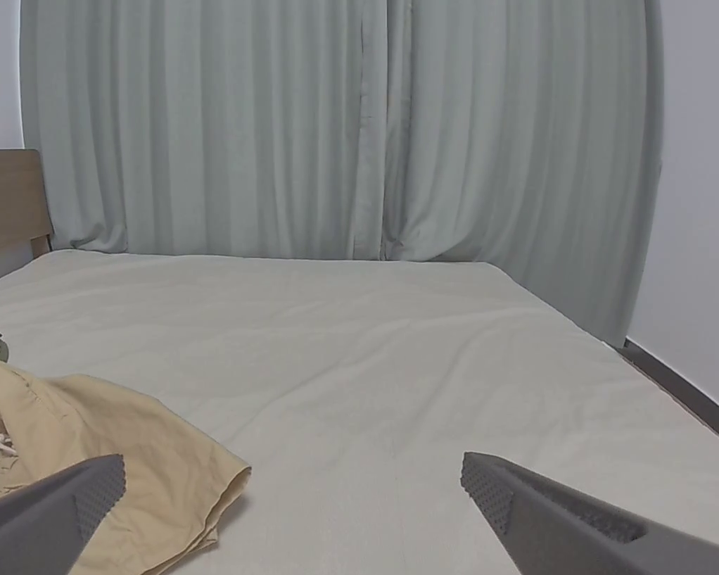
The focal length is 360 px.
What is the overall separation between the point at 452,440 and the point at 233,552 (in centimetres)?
33.3

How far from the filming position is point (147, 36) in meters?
1.093

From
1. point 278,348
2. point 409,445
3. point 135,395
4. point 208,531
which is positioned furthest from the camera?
point 278,348

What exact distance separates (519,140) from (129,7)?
5.362 feet

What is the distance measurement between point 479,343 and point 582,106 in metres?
1.171

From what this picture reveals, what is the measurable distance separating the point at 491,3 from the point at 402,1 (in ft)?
1.153

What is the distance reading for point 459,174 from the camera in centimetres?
137.8

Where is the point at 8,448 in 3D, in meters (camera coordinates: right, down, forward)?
(-0.462, 0.229, 0.328)

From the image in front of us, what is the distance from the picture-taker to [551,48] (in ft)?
4.061

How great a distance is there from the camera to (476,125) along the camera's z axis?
131.9cm

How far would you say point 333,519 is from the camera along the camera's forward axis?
37.3 cm

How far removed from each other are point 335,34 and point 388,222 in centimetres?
75.4

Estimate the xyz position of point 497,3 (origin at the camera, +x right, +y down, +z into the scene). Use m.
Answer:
(0.572, -1.065, 1.156)

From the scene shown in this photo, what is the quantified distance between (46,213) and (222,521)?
159.5cm

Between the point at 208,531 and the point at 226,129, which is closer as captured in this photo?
the point at 208,531

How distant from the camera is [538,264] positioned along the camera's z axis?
5.016 ft

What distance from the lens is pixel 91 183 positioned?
1.226 metres

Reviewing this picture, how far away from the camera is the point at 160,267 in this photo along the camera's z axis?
1.197 metres

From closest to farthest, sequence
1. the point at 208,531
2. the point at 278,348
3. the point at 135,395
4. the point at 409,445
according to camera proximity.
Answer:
the point at 208,531
the point at 135,395
the point at 409,445
the point at 278,348

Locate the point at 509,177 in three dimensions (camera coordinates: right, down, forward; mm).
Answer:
(611, -432, 1405)

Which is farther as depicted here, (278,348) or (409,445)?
(278,348)

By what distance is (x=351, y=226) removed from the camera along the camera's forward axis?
4.748 ft

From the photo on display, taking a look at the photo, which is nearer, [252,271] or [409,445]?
[409,445]
